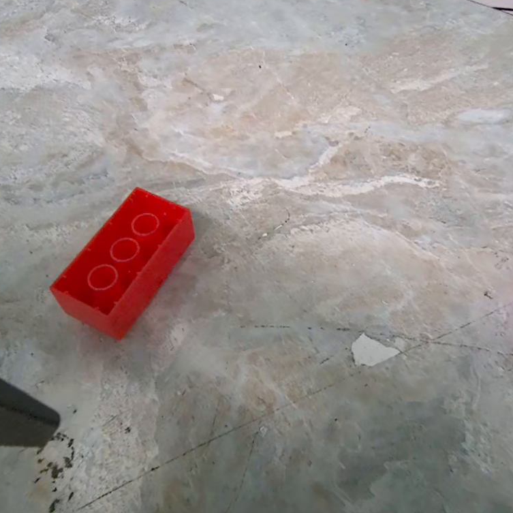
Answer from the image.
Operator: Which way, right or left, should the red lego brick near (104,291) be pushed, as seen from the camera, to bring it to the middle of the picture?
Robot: right
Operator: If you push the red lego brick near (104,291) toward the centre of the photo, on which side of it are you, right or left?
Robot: left
